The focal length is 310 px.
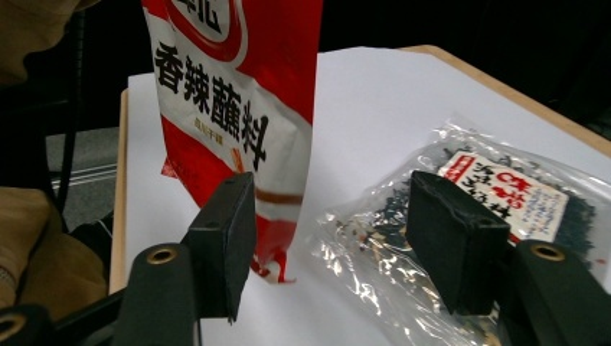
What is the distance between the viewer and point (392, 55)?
55.2cm

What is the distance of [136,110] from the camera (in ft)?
1.306

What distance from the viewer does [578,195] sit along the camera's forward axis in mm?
286

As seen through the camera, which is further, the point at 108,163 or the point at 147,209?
the point at 108,163

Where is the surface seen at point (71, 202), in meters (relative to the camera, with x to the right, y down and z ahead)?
(-0.854, 0.104, 1.137)

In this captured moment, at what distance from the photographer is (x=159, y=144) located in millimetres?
348

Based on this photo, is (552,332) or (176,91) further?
(176,91)

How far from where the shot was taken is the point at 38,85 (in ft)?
1.259

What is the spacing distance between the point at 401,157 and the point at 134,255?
27.2 cm

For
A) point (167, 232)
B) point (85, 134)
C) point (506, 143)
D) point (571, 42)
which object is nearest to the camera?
point (167, 232)

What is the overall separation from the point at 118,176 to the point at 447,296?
0.339 meters

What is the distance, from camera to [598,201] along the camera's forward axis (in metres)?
0.286

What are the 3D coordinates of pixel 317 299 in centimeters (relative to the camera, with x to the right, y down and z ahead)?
(1.0, 9.0, 22.4)

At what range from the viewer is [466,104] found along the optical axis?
0.432 metres

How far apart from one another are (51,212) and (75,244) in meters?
0.054

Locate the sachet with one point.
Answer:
(238,92)

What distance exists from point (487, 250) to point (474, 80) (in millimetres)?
525

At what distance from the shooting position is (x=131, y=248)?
0.251 m
